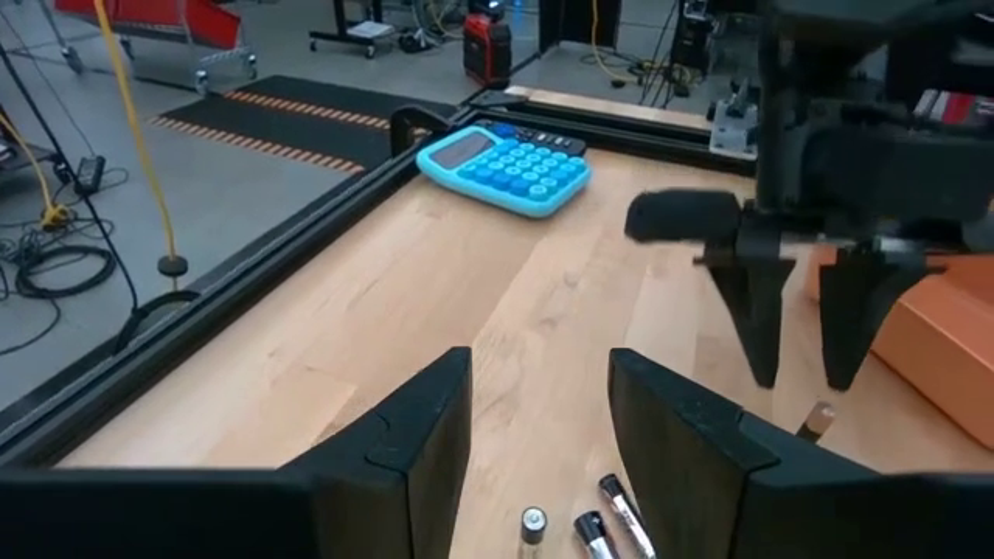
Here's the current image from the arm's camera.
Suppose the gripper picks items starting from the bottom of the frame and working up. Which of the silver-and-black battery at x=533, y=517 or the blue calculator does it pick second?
the blue calculator
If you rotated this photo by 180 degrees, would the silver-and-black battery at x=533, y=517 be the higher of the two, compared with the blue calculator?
yes
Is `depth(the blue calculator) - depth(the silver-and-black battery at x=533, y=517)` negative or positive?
positive
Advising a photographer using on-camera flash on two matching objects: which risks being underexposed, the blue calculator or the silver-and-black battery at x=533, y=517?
the blue calculator
